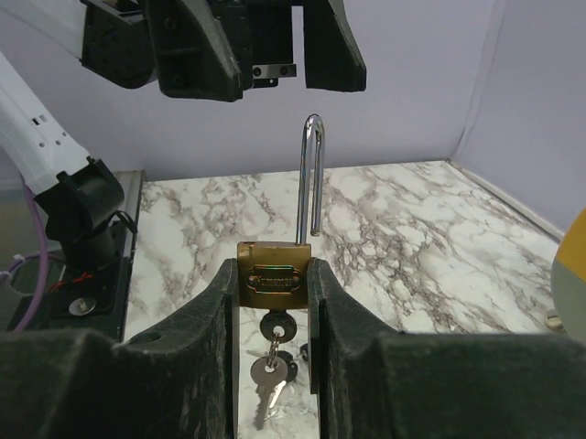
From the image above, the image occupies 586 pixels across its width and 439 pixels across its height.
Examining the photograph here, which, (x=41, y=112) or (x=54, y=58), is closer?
(x=41, y=112)

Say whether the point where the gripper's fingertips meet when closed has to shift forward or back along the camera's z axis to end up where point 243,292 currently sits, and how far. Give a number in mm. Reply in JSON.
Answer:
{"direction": "back", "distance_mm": 31}

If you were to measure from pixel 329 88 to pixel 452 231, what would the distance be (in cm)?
50.5

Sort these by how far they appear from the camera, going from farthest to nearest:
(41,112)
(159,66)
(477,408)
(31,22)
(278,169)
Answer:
(278,169) → (41,112) → (31,22) → (159,66) → (477,408)

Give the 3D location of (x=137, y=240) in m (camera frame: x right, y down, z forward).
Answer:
(-0.249, 0.030, 0.569)

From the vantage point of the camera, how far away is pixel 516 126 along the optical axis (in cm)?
73.6

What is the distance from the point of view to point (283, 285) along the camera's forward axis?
143 millimetres

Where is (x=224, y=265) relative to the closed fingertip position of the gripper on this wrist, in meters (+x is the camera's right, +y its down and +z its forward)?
(-0.019, -0.002, -0.016)

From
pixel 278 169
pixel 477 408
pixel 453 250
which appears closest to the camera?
pixel 477 408

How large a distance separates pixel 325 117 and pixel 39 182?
55.3 centimetres

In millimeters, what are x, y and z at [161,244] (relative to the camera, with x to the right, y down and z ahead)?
(-208, 37, 562)

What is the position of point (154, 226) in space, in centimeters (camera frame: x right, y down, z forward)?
(-23.5, 0.9, 60.1)

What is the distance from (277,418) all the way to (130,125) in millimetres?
593

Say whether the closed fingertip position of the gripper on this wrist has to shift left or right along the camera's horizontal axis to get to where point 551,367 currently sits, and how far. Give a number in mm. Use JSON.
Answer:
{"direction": "right", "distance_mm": 30}

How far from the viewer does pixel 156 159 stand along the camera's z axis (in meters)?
0.744

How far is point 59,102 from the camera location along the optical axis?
0.641 meters

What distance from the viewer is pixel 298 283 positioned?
5.63 inches

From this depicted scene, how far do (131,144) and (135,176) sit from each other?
63 mm

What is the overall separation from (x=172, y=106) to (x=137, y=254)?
1.028ft

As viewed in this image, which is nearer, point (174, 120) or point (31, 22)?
point (31, 22)

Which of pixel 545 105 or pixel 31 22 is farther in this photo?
pixel 545 105

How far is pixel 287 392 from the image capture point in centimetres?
37.5

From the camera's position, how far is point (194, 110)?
0.709 meters

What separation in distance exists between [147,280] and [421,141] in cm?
70.1

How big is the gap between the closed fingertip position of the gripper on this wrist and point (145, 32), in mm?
242

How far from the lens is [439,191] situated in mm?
759

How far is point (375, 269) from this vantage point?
54.4 cm
